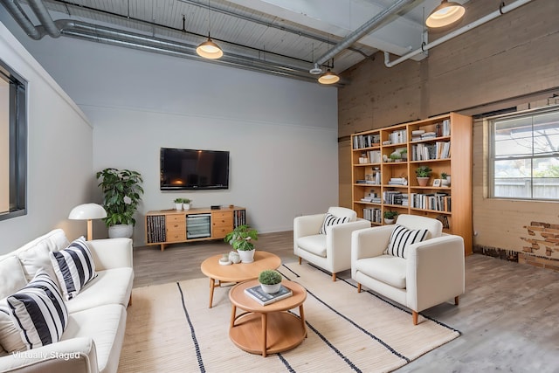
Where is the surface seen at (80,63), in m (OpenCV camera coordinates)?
(-3.45, -2.14, 4.61)

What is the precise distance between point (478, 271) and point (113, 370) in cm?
406

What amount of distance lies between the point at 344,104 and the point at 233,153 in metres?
3.18

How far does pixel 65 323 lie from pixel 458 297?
10.9 ft

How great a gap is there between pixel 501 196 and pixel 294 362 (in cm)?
415

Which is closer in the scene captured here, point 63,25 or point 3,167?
point 3,167

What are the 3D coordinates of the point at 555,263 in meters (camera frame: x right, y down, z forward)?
(3.59, 1.00, 3.44)

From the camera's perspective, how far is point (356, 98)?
21.0 ft

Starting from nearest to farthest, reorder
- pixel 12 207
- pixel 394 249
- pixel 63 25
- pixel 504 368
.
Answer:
pixel 504 368 → pixel 12 207 → pixel 394 249 → pixel 63 25

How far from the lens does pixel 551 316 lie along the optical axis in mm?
2334

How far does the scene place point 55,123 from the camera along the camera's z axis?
2947 mm

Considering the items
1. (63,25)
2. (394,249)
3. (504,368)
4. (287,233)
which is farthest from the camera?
(287,233)

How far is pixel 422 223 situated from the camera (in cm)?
290

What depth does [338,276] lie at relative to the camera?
3.36 metres

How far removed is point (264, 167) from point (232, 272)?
12.6 ft

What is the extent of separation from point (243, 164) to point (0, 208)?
13.8 feet

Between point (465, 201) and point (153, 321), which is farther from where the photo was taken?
point (465, 201)

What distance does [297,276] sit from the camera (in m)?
3.39

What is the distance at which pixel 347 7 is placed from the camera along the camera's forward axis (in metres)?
3.98

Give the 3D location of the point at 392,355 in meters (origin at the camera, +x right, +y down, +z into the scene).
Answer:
(0.80, 1.19, 1.87)

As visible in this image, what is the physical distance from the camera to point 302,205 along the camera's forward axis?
661 centimetres

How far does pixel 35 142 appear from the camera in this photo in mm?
2438
